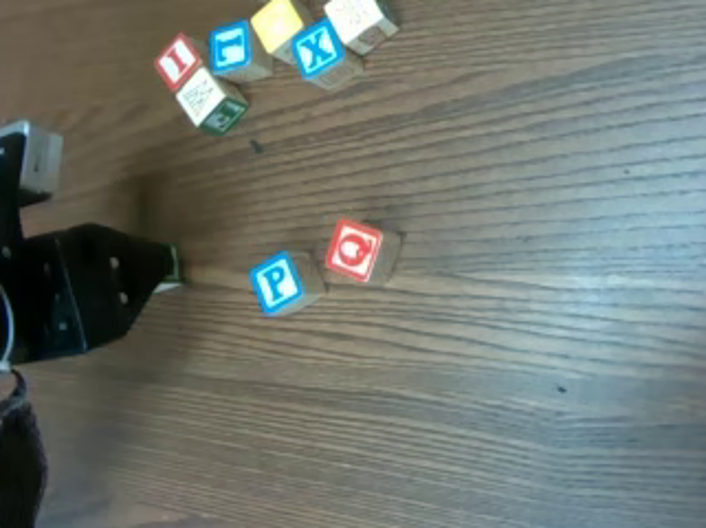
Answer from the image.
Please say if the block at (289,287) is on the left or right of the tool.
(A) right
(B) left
B
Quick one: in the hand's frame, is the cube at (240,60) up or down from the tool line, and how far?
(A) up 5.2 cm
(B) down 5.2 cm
B
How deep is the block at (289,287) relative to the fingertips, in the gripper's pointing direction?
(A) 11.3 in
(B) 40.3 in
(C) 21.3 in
A
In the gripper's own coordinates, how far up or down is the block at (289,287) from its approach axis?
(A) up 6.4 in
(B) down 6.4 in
B
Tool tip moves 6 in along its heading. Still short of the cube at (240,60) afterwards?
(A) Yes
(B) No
A
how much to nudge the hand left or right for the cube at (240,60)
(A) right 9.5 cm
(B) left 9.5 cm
B
